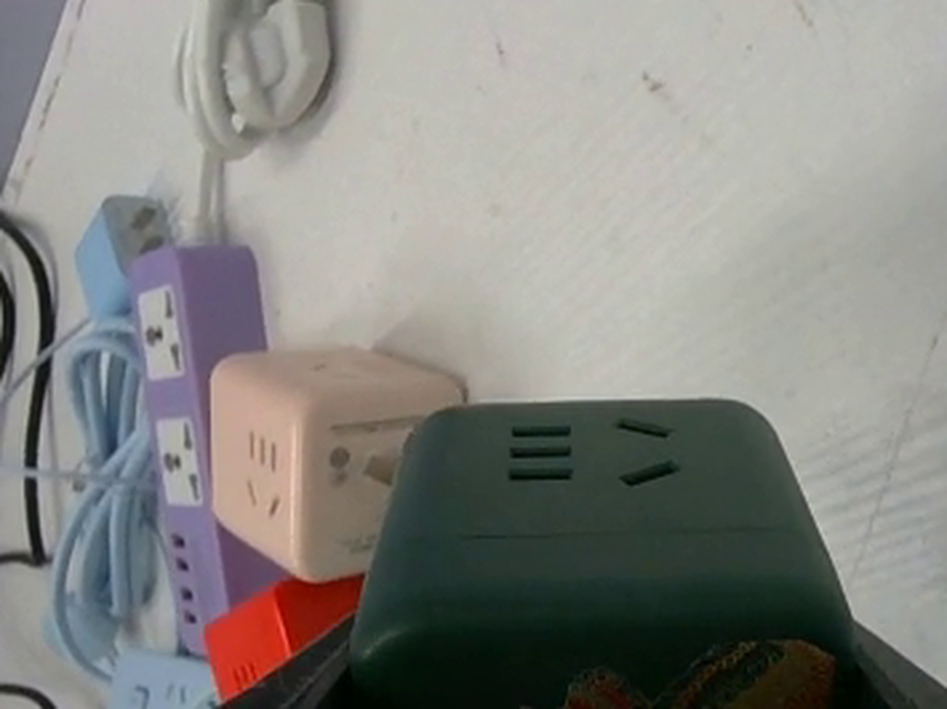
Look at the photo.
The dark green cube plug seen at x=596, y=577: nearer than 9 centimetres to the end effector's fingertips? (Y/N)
Y

